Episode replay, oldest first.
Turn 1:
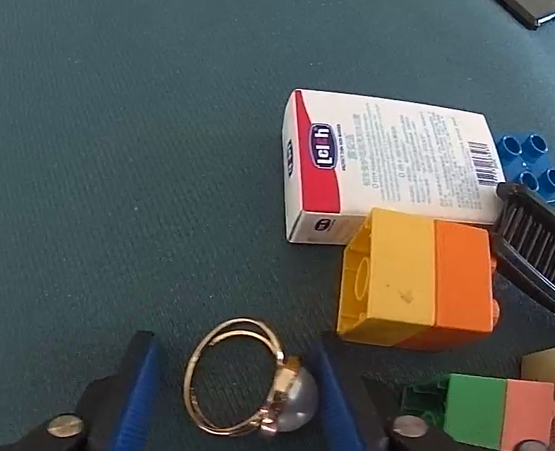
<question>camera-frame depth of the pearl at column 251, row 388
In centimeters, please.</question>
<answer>Somewhere near 12.0 cm.</answer>
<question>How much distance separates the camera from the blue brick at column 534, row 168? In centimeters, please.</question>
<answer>It's 15.0 cm away.</answer>
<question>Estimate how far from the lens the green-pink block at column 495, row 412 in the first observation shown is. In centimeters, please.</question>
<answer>Roughly 9.7 cm.</answer>
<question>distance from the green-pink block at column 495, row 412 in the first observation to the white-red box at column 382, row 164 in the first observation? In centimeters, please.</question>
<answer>~7.9 cm</answer>
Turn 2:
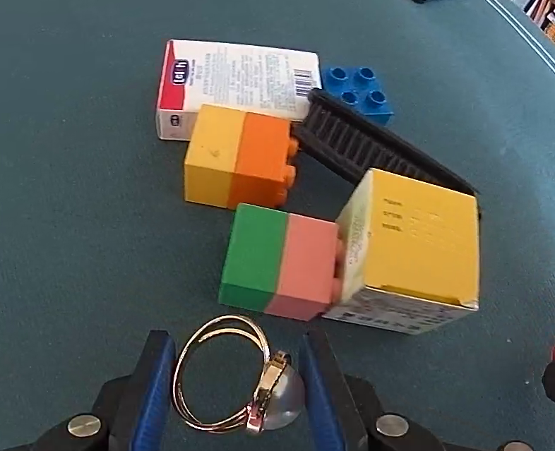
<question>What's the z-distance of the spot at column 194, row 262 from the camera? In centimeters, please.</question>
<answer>Approximately 17.6 cm.</answer>
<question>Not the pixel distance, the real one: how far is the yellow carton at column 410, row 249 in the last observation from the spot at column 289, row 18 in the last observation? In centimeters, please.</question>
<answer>Straight line: 18.6 cm.</answer>
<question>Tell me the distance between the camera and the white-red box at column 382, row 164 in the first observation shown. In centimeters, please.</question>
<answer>13.1 cm or so.</answer>
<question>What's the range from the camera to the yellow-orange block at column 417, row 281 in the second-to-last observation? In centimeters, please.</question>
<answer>11.0 cm.</answer>
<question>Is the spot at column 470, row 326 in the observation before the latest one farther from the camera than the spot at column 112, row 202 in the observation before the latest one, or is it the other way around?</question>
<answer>The spot at column 112, row 202 in the observation before the latest one is the more distant one.</answer>
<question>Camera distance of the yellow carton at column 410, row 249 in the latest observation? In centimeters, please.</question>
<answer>I'd estimate 13.9 cm.</answer>
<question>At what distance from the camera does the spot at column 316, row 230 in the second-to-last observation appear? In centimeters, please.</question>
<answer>Looks like 13.2 cm.</answer>
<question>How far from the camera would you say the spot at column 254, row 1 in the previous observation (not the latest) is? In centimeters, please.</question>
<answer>It's 19.6 cm away.</answer>
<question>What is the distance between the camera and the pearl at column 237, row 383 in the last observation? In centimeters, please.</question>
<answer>About 15.9 cm from the camera.</answer>
